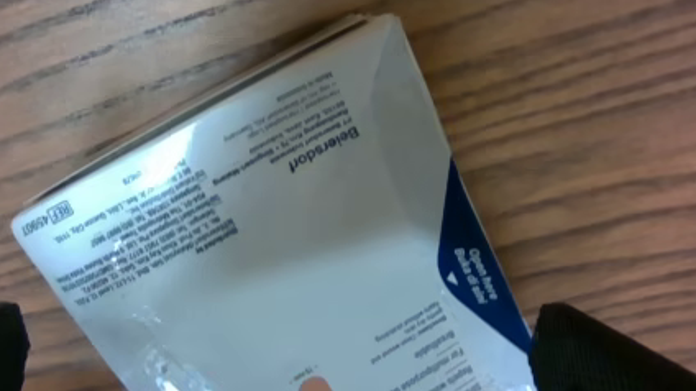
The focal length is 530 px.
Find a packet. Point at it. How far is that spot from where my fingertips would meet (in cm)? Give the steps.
Where the fingertips would meet: at (269, 334), depth ≈ 9.5 cm
Packet: at (260, 250), depth ≈ 10.0 cm
Forward = object depth - fingertip depth = 10.0 - 9.5 = 0.5 cm
Right of the fingertips ≈ -0.2 cm
Down from the fingertips ≈ -1.4 cm
Total distance = sqrt(forward^2 + right^2 + down^2) = sqrt(0.5^2 + (-0.2)^2 + (-1.4)^2) = 1.5 cm
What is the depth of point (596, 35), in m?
0.127
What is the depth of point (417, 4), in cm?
12.5
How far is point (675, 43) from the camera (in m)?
0.128
